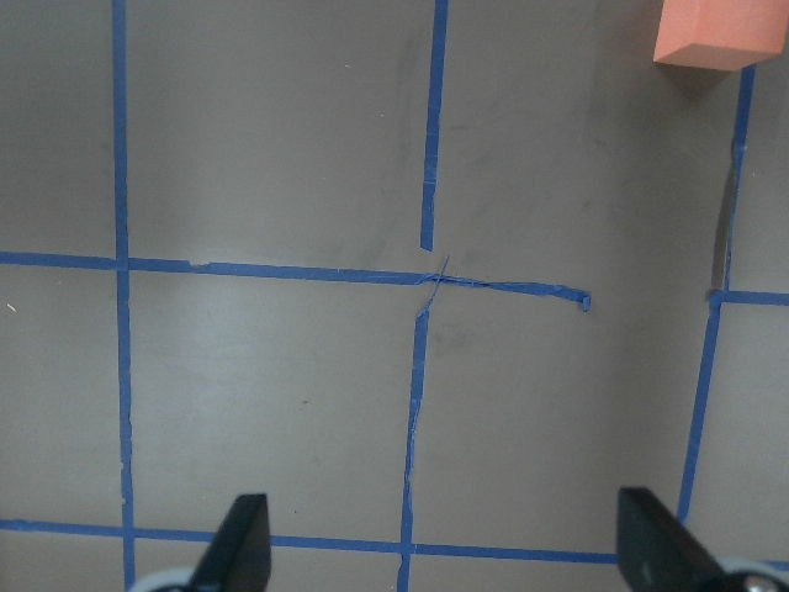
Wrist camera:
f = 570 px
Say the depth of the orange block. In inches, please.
Somewhere near 14.7 inches.

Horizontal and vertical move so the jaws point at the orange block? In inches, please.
Shift it 7.4 inches to the right and 8.2 inches up.

